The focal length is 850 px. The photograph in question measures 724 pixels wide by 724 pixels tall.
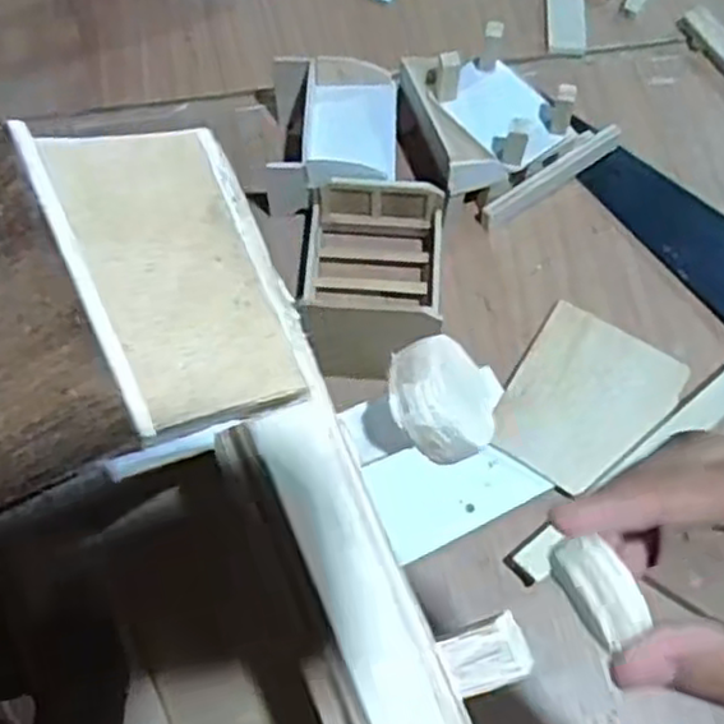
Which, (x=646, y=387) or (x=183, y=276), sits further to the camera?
(x=646, y=387)

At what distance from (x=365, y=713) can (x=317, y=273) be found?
0.62 m

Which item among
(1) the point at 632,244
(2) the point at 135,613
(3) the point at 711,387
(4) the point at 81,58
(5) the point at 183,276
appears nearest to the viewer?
(5) the point at 183,276

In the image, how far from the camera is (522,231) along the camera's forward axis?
32.80 inches

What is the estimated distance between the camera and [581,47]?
3.009 ft

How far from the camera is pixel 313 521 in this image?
191 mm

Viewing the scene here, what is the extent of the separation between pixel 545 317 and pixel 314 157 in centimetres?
25.5

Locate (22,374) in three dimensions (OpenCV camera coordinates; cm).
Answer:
(-6.9, 0.3, 17.4)

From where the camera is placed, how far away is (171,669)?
250 mm

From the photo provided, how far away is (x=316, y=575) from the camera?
185 millimetres

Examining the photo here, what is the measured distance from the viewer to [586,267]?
0.81 metres

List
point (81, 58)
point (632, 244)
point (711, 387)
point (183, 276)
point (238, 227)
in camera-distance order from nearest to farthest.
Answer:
point (183, 276)
point (238, 227)
point (711, 387)
point (632, 244)
point (81, 58)

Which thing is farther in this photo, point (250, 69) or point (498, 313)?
point (250, 69)

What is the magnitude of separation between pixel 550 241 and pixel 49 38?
0.56 m

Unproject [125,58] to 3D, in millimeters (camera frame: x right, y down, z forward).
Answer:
(-246, -316, 908)

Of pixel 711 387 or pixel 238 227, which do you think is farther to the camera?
pixel 711 387

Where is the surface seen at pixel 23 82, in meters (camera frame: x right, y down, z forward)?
(-0.343, -0.283, 0.884)

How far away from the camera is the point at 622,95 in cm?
89.2

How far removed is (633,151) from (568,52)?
0.14 m

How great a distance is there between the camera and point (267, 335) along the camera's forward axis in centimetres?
20.7

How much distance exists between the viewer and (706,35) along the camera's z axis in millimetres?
892

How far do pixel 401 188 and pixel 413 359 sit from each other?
589mm

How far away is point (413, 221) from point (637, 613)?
63.5cm
